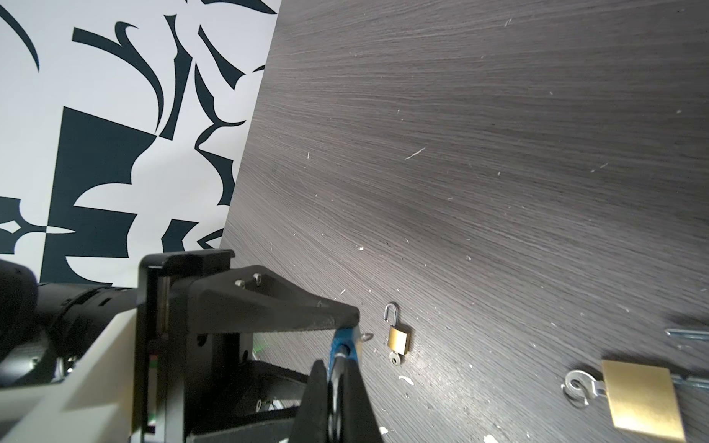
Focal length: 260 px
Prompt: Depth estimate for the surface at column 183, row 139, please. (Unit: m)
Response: The estimated depth of the surface at column 183, row 139 from the camera is 0.542 m.

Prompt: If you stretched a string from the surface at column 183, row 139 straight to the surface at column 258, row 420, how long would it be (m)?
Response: A straight line from the surface at column 183, row 139 to the surface at column 258, row 420 would be 0.599 m long.

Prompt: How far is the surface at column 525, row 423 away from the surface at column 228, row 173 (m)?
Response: The surface at column 525, row 423 and the surface at column 228, row 173 sit about 0.671 m from each other.

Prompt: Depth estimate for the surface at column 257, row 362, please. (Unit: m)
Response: The camera depth at the surface at column 257, row 362 is 0.169 m.

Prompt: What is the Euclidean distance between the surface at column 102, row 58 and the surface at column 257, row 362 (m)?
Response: In the real scene, the surface at column 102, row 58 and the surface at column 257, row 362 are separated by 0.574 m, point to point.

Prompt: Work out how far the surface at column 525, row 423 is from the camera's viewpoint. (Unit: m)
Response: Relative to the camera, the surface at column 525, row 423 sits at a depth of 0.194 m.

